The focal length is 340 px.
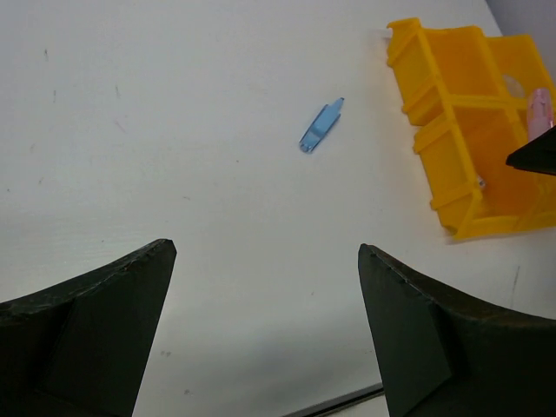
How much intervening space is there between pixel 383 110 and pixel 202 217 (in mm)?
320

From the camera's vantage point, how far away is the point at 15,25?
385 millimetres

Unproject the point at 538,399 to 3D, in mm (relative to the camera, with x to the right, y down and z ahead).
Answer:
(40, 29, 51)

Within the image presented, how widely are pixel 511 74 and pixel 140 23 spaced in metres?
0.59

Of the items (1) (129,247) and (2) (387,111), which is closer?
(1) (129,247)

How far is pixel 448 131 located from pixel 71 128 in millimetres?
454

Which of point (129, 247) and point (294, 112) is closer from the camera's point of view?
point (129, 247)

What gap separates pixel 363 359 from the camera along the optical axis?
0.38 meters

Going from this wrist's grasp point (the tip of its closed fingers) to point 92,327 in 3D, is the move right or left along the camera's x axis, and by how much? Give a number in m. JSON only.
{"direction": "left", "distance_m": 0.042}

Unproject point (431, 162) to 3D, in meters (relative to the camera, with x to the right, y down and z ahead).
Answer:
(0.218, -0.070, 0.482)

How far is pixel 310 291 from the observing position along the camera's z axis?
1.270 feet

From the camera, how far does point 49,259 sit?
1.051ft

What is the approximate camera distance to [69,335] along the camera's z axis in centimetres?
7.8

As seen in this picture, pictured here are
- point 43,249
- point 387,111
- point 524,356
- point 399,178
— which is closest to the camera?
point 524,356

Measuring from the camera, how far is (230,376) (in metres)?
0.33

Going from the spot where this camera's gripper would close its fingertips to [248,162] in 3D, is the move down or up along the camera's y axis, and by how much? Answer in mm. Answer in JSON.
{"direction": "up", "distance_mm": 77}

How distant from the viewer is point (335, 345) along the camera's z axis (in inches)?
14.80

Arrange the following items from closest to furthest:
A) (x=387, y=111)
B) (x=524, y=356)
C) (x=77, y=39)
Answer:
(x=524, y=356) → (x=77, y=39) → (x=387, y=111)

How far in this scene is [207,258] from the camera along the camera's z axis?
36.5cm

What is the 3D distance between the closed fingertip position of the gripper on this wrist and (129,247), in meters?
0.24

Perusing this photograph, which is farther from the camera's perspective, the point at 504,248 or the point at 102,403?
the point at 504,248

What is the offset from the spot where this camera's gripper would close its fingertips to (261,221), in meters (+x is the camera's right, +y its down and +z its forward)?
(-0.014, -0.006, 0.248)

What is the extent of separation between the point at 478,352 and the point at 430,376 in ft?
0.08

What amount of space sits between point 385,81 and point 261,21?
21.1 centimetres

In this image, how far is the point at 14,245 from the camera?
12.40 inches

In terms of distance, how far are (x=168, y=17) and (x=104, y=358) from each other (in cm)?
47.8

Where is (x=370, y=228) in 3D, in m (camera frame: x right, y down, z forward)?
(0.119, 0.021, 0.439)
